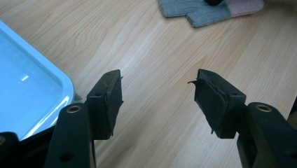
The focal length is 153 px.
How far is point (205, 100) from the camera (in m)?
0.096
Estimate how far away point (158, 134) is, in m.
0.171
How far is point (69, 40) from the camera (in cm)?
22.1
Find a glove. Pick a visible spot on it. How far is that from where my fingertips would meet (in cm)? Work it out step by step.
Where the fingertips would meet: at (162, 86), depth ≈ 11.2 cm
Glove: at (199, 10), depth ≈ 23.7 cm
Forward = object depth − fingertip depth = 23.7 − 11.2 = 12.5 cm
Right of the fingertips ≈ 7.1 cm
Down from the fingertips ≈ -11.7 cm
Distance = √(forward² + right² + down²) = √(12.5² + 7.1² + (-11.7)²) = 18.5 cm
